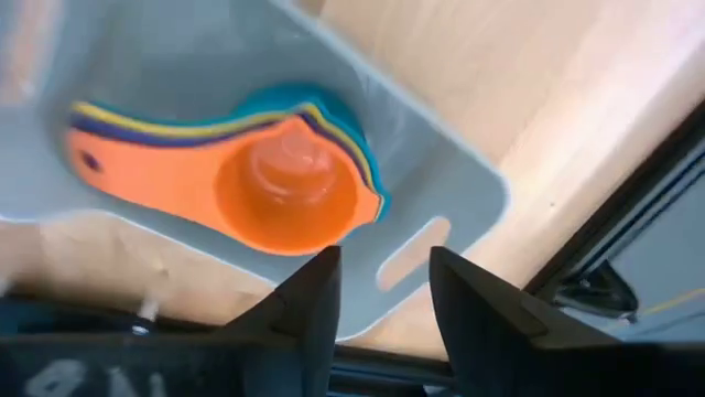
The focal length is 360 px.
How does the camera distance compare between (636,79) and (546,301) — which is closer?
(636,79)

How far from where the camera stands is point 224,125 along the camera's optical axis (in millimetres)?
149

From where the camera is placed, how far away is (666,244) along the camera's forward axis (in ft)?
0.95

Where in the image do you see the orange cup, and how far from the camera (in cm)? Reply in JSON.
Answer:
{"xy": [288, 189], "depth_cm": 18.1}

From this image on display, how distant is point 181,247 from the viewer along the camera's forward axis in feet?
0.86

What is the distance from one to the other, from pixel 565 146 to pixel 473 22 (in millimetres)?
109

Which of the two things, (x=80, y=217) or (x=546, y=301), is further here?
(x=546, y=301)

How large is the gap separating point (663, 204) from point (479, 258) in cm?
13.3

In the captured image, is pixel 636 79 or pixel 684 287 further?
pixel 684 287

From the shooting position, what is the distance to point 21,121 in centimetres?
14.1

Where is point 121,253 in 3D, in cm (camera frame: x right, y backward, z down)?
(-17.1, -26.1, 4.0)

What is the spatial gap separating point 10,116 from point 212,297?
0.20 m

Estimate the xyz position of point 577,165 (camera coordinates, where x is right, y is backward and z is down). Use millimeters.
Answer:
(156, -248, -23)

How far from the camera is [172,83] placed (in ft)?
0.62

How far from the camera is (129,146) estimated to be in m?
0.15

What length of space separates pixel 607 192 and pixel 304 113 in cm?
24.2

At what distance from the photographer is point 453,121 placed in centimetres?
22.0

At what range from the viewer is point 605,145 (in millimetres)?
239
